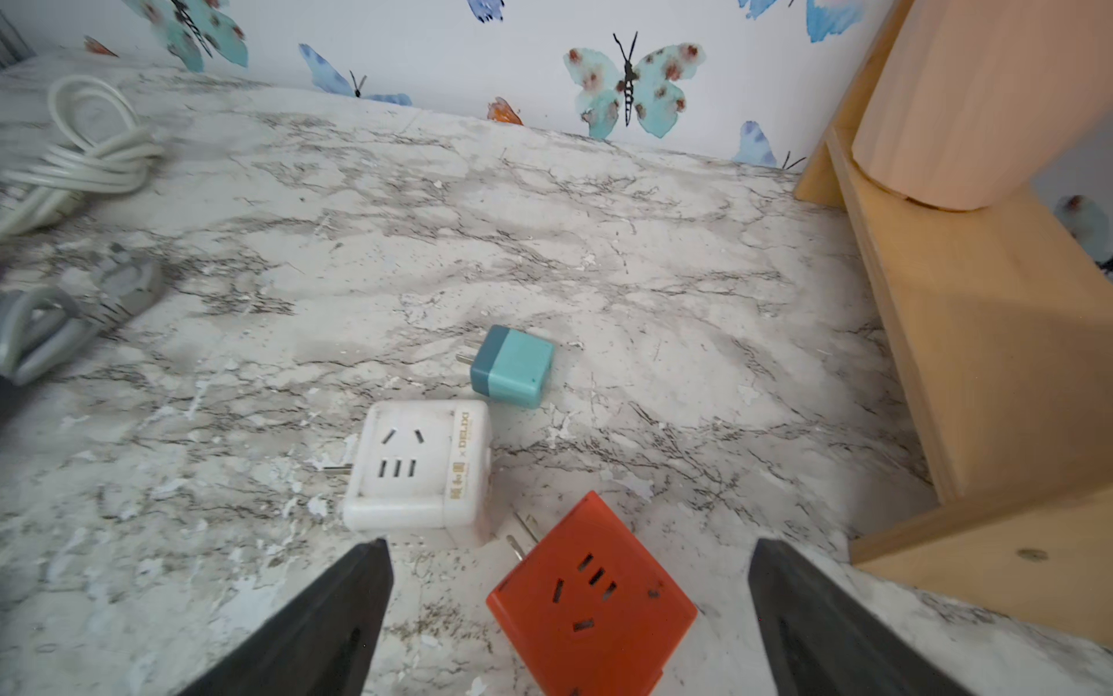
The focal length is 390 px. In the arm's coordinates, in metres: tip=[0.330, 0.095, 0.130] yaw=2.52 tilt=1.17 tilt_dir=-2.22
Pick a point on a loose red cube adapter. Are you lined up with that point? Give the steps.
Loose red cube adapter: pixel (592, 597)
Where the gripper would land if lowered vertically: (547, 612)
Error right in the picture ≈ 0.017 m
Error up in the picture ≈ 0.005 m
Picture right, in the arm's axes = (cos(yaw), sin(yaw)) = (cos(2.52), sin(2.52)) = (-0.813, 0.582)
Picture up, in the arm's axes = (-sin(yaw), cos(yaw)) = (-0.582, -0.813)
Move = error right * picture right + error up * picture up = 0.017 * (-0.813, 0.582) + 0.005 * (-0.582, -0.813) = (-0.017, 0.006) m
Target = tip + move = (0.330, 0.095) + (-0.017, 0.006) = (0.313, 0.101) m
Distance to move = sqrt((-0.017)^2 + 0.006^2) = 0.018 m
Lined up (within 0.02 m)? 0.018 < 0.02, so yes
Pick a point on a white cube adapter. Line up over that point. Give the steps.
White cube adapter: pixel (422, 466)
Where the gripper would land if lowered vertically: (547, 612)
Error right in the picture ≈ -0.057 m
Error up in the picture ≈ 0.051 m
Picture right, in the arm's axes = (cos(yaw), sin(yaw)) = (cos(2.52), sin(2.52)) = (-0.813, 0.582)
Picture up, in the arm's axes = (-sin(yaw), cos(yaw)) = (-0.582, -0.813)
Move = error right * picture right + error up * picture up = -0.057 * (-0.813, 0.582) + 0.051 * (-0.582, -0.813) = (0.017, -0.075) m
Target = tip + move = (0.330, 0.095) + (0.017, -0.075) = (0.347, 0.020) m
Distance to move = sqrt(0.017^2 + (-0.075)^2) = 0.077 m
Lined up already (within 0.02 m)? 0.077 >= 0.02, so no
